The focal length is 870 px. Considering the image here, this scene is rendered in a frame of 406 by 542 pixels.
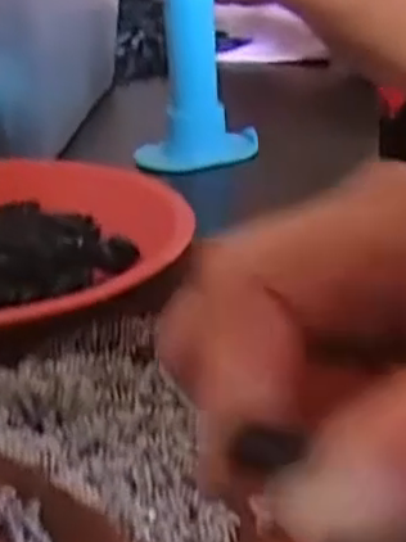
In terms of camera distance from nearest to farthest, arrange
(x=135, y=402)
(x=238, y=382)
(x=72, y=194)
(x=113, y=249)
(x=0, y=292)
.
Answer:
(x=238, y=382) → (x=135, y=402) → (x=0, y=292) → (x=113, y=249) → (x=72, y=194)

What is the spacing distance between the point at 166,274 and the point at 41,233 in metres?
0.10

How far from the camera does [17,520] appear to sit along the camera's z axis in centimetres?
26.4

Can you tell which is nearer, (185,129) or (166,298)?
(166,298)

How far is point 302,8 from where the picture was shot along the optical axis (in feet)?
2.59

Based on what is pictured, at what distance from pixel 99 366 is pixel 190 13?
1.008 ft

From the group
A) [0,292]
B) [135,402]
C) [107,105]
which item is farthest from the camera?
[107,105]

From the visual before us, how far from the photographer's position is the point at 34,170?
0.52 meters

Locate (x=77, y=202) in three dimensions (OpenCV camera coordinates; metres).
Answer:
(-0.070, -0.039, 0.495)

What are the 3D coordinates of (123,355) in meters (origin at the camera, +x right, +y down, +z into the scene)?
(-0.032, 0.035, 0.361)

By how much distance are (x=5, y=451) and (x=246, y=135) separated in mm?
384

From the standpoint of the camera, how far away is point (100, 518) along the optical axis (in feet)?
0.85

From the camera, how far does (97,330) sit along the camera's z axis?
0.38 metres

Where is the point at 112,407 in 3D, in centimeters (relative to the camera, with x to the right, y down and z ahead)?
(-3.4, 5.1, 32.7)

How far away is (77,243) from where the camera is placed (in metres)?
0.45

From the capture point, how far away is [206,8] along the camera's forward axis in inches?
22.62

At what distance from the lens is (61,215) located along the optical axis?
1.596 ft

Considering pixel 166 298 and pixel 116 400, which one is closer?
pixel 116 400

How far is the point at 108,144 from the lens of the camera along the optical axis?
0.84 m

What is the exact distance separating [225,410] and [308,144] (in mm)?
703

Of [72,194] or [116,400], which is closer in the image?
[116,400]

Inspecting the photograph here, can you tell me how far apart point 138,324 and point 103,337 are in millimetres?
17

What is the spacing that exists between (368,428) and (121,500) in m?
0.14
